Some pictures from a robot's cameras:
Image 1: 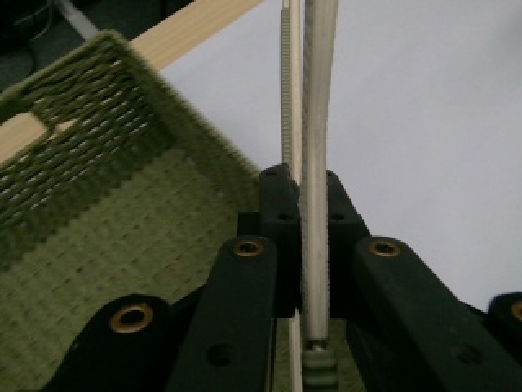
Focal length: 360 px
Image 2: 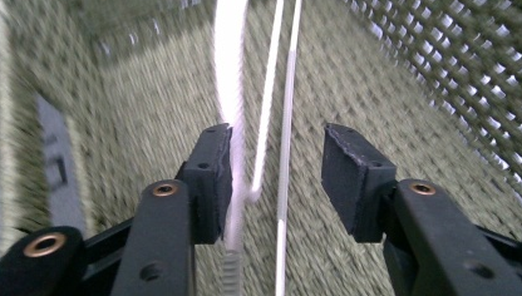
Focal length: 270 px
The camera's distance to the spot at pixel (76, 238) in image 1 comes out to 34 cm.
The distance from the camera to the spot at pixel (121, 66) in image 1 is 31 cm.
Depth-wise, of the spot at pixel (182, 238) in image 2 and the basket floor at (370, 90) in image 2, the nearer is the spot at pixel (182, 238) in image 2.
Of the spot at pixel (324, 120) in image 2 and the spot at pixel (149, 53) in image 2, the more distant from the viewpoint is the spot at pixel (149, 53) in image 2.
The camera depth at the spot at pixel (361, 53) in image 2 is 25 cm.
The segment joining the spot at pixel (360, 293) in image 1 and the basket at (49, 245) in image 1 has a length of 34 cm.
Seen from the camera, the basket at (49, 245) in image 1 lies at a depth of 34 cm.
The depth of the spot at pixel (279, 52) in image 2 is 26 cm.
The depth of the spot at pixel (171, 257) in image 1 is 32 cm.
